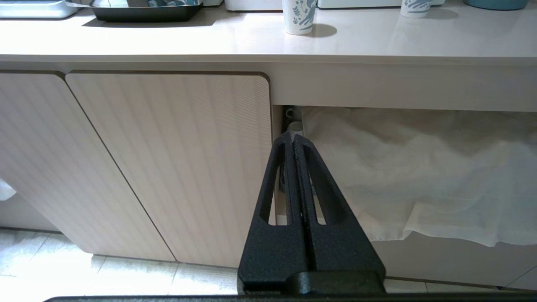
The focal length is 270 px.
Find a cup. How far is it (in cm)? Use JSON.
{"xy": [293, 17], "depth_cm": 49.8}
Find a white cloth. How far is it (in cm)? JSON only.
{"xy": [433, 168], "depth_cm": 73.1}
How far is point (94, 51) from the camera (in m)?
0.507
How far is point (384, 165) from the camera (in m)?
0.755
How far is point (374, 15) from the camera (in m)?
0.587
